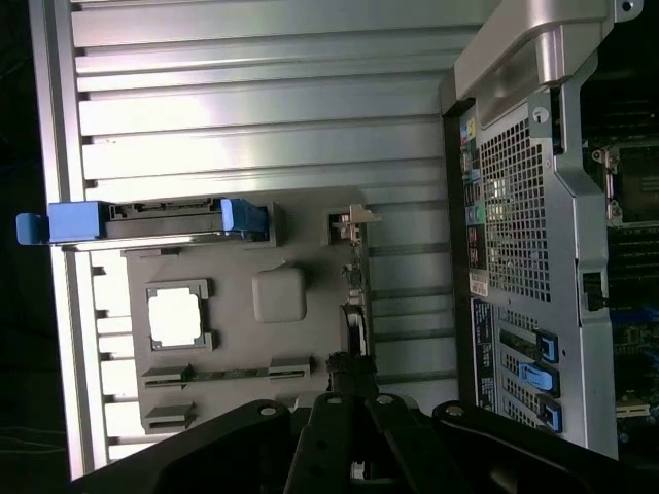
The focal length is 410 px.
How much distance separates the camera from the surface at x=487, y=139, in mm? A rough figure will do. Return JSON.
Answer: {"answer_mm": 297}
Can you see whether the gpu at x=354, y=282 or the surface at x=215, y=394 is farther from the camera? Return JSON.
Answer: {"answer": "surface at x=215, y=394"}
From where this photo was taken, how far away is the surface at x=134, y=296, in mm? A rough figure will do. Return JSON.
Answer: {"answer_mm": 360}
In this image, which is closer: the surface at x=525, y=99 or the surface at x=272, y=244? Return JSON.
Answer: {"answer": "surface at x=525, y=99"}
Roughly how far is the surface at x=628, y=396 from the gpu at x=354, y=282 in the actual scene, in mm? A rough figure will do. Return JSON.
Answer: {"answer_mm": 275}
